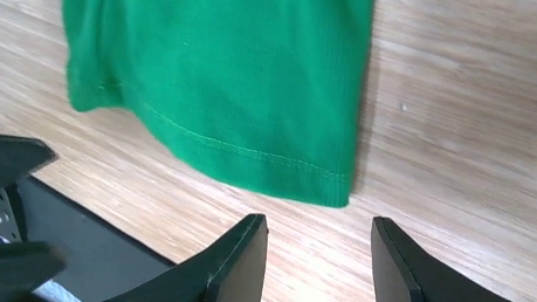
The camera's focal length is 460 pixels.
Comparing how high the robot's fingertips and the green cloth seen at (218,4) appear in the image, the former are lower.
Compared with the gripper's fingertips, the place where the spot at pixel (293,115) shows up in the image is higher.
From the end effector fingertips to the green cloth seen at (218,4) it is 8.7 cm.
